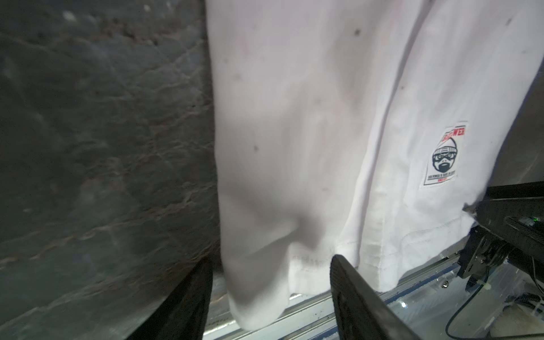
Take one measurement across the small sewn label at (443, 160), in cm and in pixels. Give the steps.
Actual span ≈ 3.8 cm
Edge pixels: (437, 183), (453, 127)
Span in pixels = √((453 − 437)² + (183 − 127)²) = 58 px
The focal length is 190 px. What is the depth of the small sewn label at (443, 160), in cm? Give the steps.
Distance = focal length × actual span ÷ span in pixels = 190 × 3.8 ÷ 58 = 12.4 cm
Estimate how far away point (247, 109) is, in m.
0.070
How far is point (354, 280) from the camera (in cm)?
7.5
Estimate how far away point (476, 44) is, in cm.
10.0
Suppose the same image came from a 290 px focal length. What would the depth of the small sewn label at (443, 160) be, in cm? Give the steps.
Distance = focal length × actual span ÷ span in pixels = 290 × 3.8 ÷ 58 = 19.0 cm
